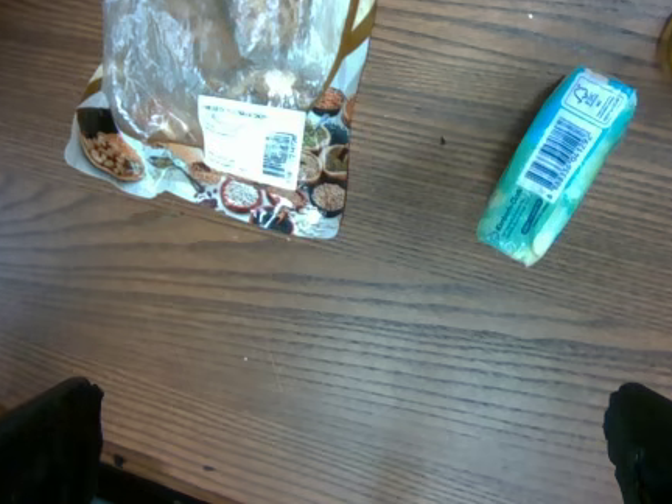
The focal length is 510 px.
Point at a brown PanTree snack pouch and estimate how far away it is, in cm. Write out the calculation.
Pixel: (213, 114)
Edges: (105, 52), (355, 92)
Apparent span = sqrt((355 - 105)^2 + (92 - 52)^2) = 253 px
True span: about 11.4 cm
Distance = focal length * true span / apparent span = 510 * 11.4 / 253 = 23.0 cm
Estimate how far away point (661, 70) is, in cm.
21.2
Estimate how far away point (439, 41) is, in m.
0.233
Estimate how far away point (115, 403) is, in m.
0.350
